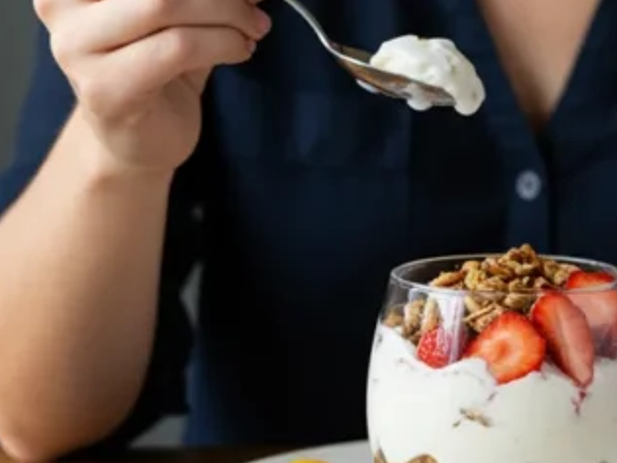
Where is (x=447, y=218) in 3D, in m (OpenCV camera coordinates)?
(0.10, -0.01, 1.47)

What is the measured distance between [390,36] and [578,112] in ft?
0.48

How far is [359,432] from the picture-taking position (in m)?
1.49

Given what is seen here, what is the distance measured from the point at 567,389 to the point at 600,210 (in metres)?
0.56

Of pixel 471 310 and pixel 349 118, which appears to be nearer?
pixel 471 310

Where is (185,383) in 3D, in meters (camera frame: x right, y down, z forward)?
(-0.08, 0.10, 1.45)

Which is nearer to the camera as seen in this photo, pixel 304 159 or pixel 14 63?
pixel 304 159

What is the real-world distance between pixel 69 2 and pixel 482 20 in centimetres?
47

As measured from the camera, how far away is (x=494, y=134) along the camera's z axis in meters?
1.45

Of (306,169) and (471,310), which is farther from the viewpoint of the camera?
(306,169)

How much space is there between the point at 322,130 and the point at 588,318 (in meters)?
0.57

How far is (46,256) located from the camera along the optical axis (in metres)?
1.28

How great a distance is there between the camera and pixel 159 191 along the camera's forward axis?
127 cm

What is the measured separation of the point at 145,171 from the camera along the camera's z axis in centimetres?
122

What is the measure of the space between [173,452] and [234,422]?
26 cm

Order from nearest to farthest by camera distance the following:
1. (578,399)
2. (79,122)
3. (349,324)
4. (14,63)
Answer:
(578,399), (79,122), (349,324), (14,63)

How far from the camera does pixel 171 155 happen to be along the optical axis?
1204 millimetres

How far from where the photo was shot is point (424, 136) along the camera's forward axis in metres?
1.47

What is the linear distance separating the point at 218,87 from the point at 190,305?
1.55m

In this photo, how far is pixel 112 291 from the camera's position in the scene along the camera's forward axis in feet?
4.24

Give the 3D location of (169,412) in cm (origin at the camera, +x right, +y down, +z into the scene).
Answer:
(-9, 12, 143)

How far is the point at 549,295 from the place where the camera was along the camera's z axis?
0.93 m

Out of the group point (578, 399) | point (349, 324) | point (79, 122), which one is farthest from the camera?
point (349, 324)
